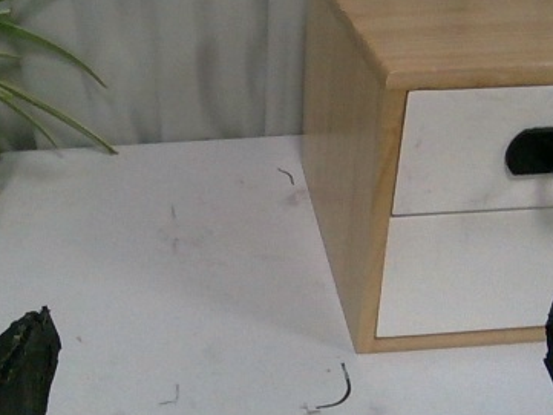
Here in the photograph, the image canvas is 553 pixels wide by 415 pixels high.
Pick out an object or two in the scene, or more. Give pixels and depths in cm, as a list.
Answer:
- drawer (449, 146): 34.2 cm

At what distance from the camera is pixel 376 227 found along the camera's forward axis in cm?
37.0

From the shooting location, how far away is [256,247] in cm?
53.3

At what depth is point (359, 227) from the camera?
1.300 ft

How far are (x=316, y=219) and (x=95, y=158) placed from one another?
0.255 metres

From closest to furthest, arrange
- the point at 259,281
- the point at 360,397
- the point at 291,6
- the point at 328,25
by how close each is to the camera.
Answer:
1. the point at 360,397
2. the point at 328,25
3. the point at 259,281
4. the point at 291,6

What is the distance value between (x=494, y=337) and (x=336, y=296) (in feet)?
0.377

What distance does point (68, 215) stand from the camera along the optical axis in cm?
56.4

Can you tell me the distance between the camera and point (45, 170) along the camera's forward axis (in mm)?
628

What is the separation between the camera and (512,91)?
32.7 centimetres

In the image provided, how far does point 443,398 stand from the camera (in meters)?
0.407

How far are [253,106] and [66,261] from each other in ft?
0.904

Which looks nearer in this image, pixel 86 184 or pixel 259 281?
pixel 259 281

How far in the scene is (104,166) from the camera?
2.099 feet

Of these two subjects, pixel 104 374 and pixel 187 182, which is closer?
pixel 104 374

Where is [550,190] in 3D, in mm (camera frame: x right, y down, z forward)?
(158, -10, 366)

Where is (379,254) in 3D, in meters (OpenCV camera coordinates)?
(0.062, 0.029, 0.381)

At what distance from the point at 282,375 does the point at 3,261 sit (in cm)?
26.1
